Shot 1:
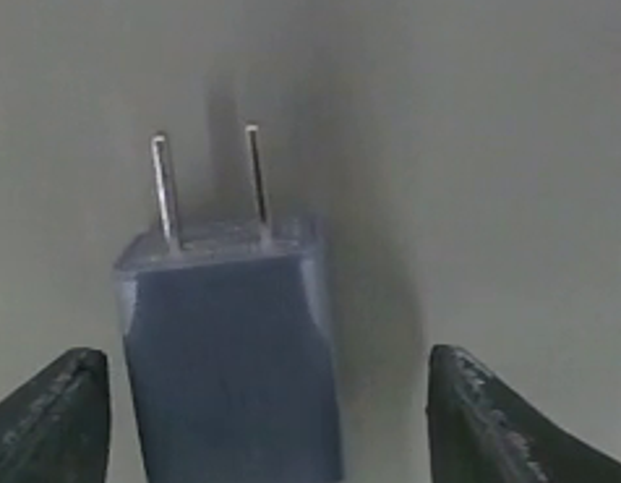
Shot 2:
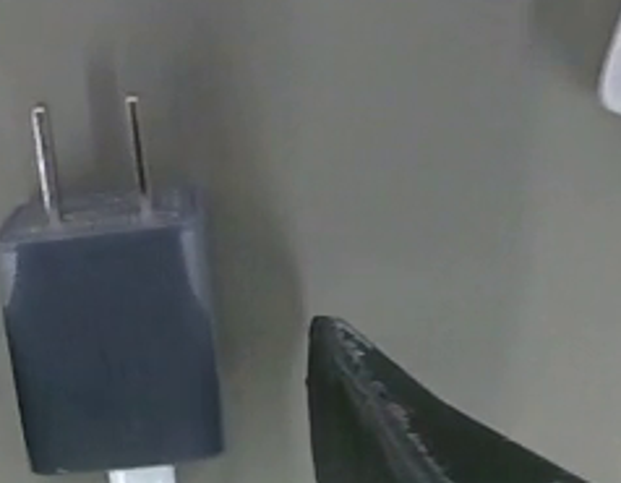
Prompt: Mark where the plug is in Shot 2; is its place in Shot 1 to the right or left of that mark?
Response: right

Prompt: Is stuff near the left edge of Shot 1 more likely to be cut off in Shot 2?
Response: yes

